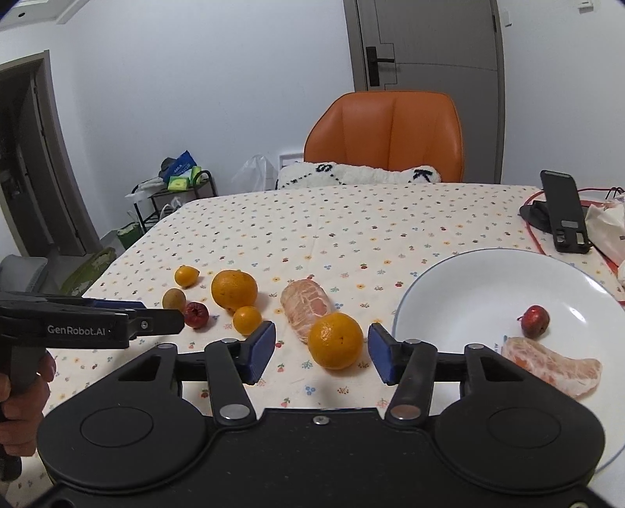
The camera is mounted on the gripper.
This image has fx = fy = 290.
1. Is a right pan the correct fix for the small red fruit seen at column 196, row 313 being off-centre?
No
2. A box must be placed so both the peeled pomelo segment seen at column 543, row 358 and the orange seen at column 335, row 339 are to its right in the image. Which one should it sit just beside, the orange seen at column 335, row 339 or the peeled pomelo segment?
The orange
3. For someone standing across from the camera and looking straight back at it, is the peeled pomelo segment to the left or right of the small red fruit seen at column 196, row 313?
Left
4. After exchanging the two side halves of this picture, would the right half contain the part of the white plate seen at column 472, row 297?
No
